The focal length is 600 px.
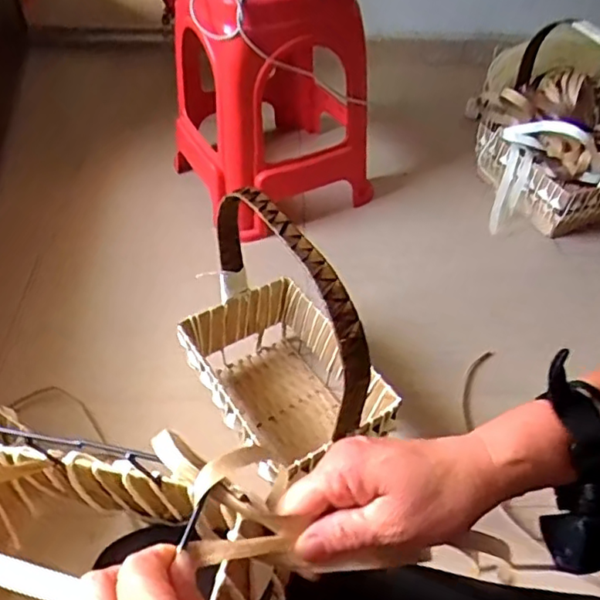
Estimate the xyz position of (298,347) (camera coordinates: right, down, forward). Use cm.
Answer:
(-0.3, 9.3, 117.9)

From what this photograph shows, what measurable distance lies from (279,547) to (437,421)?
0.824m

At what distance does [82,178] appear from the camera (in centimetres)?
187.9

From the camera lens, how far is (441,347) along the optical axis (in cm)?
126.3

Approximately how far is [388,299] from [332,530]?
0.968 m

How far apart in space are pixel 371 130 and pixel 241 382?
996 mm

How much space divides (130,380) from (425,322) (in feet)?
2.005

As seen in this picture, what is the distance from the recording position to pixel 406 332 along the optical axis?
1.254 meters

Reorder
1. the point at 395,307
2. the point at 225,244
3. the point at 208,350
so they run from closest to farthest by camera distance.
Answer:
the point at 225,244 < the point at 208,350 < the point at 395,307

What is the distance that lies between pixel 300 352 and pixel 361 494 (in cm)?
85.4

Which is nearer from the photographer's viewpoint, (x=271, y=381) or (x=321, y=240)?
(x=271, y=381)

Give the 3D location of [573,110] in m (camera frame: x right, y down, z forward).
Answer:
(0.697, -0.485, 1.514)

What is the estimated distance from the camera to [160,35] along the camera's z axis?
2.585m

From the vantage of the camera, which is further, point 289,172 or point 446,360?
point 289,172

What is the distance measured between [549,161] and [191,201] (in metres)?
0.926

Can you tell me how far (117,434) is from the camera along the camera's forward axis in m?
1.119

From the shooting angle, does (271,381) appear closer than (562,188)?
Yes

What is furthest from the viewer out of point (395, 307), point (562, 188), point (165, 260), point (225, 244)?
point (165, 260)

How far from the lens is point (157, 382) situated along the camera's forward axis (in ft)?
3.778

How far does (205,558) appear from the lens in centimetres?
31.0

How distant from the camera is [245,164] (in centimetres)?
131.8

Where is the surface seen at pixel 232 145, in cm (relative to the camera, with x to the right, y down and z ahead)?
(-14.7, -33.8, 130.1)

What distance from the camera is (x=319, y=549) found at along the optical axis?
0.325 m
